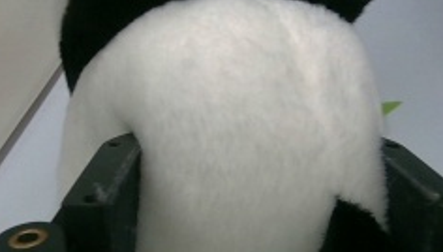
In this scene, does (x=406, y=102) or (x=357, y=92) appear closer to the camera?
(x=357, y=92)

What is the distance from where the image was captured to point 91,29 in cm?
12.9

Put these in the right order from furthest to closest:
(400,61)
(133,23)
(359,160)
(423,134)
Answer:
(400,61), (423,134), (133,23), (359,160)

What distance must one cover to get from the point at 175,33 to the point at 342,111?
0.049m

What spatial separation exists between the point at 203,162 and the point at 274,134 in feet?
0.062

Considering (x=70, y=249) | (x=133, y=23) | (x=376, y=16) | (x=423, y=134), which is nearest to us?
(x=70, y=249)

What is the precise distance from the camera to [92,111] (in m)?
0.117

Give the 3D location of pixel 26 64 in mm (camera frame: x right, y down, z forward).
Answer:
(-137, -43, 284)

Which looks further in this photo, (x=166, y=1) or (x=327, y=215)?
(x=166, y=1)

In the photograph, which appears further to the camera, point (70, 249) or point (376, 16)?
point (376, 16)

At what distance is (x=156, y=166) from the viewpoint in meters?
0.092

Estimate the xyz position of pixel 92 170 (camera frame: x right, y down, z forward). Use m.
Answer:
(-0.025, 0.009, 0.080)

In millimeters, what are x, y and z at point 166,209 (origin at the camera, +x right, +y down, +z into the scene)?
(-13, 19, 92)

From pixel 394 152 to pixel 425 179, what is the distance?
1.3 cm

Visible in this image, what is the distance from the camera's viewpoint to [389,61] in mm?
260

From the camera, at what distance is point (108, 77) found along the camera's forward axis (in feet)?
0.395

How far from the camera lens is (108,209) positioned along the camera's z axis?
69 millimetres

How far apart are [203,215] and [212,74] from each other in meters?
0.036

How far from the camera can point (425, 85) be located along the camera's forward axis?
9.54 inches

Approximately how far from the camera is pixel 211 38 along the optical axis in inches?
4.22

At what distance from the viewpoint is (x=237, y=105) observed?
10.2cm
